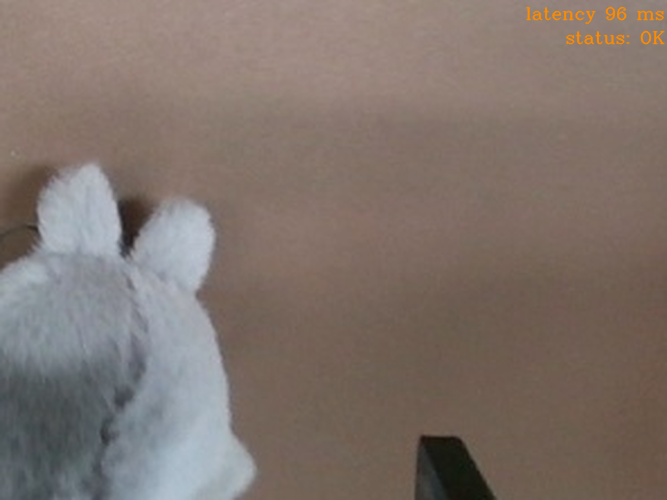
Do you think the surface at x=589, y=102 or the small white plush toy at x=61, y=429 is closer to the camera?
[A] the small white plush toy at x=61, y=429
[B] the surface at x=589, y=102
A
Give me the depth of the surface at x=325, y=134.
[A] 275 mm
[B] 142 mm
A
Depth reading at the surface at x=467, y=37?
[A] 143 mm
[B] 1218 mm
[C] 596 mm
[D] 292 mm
D
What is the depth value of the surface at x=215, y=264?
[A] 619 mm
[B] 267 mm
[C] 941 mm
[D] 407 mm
B
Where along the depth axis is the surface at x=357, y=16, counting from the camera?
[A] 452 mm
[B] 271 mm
B
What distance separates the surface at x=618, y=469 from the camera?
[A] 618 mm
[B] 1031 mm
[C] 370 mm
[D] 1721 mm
C
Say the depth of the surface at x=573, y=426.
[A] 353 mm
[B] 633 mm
A
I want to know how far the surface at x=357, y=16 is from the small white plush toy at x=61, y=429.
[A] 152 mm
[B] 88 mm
A
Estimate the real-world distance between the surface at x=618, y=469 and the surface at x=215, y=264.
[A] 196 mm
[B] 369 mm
A
